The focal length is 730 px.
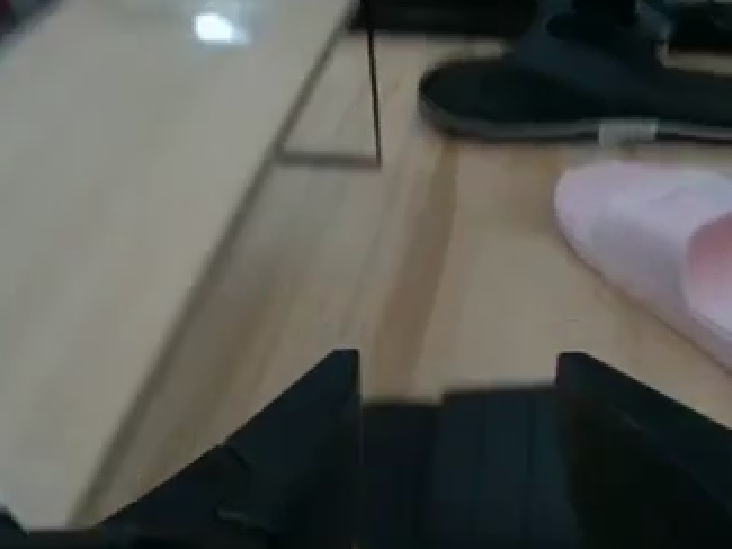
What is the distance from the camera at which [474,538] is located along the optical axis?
11.81 inches

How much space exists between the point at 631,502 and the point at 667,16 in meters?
0.69

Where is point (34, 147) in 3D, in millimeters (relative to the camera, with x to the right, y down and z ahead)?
(-164, -63, 366)

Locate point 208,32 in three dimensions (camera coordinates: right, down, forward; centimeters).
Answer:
(-9.5, -14.6, 44.1)

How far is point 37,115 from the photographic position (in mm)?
389

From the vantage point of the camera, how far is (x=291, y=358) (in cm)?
42.7

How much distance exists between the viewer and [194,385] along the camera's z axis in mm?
421

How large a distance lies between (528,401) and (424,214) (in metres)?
0.20

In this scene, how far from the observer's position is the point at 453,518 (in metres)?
0.30

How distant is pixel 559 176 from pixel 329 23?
203 mm

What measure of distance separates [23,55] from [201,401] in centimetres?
23.6

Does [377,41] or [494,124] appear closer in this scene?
[494,124]

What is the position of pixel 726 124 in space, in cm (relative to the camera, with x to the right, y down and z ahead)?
(27.3, -11.3, 53.8)

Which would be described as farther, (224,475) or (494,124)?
(494,124)

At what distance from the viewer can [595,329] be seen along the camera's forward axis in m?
0.42

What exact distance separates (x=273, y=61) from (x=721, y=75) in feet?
1.28

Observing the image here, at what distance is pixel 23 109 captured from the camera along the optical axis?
1.298 feet

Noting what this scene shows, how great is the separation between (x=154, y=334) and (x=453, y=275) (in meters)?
0.24

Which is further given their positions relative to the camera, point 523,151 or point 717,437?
point 523,151

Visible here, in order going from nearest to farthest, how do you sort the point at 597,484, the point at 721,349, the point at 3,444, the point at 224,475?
the point at 224,475 → the point at 597,484 → the point at 3,444 → the point at 721,349

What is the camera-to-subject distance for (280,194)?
1.761 feet

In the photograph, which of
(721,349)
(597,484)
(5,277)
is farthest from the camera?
(721,349)

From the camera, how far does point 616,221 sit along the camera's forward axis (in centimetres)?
44.7
